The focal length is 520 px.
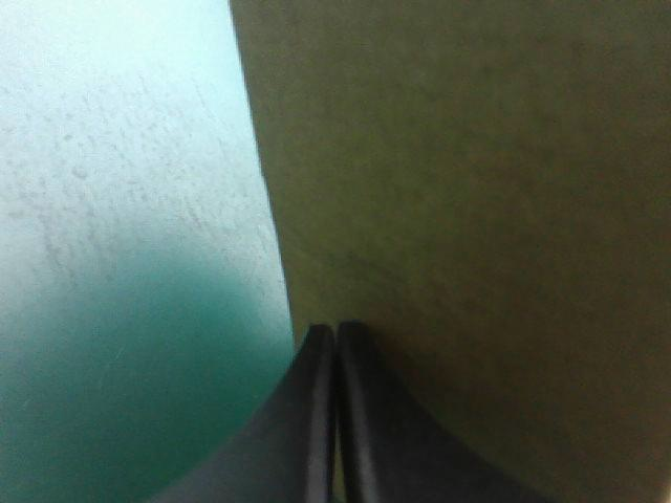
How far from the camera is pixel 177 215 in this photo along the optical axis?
14.93 inches

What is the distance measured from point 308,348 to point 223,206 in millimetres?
323

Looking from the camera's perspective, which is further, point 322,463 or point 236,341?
point 236,341

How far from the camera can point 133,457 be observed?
11.59 inches

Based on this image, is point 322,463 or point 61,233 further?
point 61,233

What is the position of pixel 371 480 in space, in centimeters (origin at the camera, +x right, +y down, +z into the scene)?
(0.5, 3.0, 6.2)

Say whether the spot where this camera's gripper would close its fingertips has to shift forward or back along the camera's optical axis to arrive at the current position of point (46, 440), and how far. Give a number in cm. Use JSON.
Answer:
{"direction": "forward", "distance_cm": 14.9}

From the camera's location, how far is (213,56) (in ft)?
1.55

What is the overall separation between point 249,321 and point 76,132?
17.6 centimetres

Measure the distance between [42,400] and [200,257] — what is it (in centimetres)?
13.7

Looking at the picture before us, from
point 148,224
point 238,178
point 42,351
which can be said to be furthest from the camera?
point 238,178

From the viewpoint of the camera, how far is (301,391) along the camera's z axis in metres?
0.09

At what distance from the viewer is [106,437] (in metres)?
0.29

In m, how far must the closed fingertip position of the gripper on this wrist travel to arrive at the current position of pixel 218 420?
0.25

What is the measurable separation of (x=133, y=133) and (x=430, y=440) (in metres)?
0.36

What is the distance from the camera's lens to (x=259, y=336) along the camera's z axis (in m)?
0.39

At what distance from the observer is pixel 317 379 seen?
9.0cm

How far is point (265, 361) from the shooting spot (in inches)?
15.02

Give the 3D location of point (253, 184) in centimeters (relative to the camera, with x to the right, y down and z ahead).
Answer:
(-6.7, -3.5, 44.4)

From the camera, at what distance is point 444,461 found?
0.07m

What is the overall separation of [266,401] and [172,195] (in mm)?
321

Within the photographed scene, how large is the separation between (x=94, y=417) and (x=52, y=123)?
0.613ft

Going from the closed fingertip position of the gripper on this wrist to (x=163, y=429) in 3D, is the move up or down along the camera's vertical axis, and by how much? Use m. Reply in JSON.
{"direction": "down", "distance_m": 0.090}

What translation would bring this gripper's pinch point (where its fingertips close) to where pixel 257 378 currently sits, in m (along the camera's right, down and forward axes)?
(-0.054, 0.078, 0.251)

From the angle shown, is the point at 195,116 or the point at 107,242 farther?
the point at 195,116

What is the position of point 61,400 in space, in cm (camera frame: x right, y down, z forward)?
(-14.5, 9.4, 28.1)

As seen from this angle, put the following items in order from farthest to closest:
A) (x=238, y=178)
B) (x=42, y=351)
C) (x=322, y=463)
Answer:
(x=238, y=178)
(x=42, y=351)
(x=322, y=463)
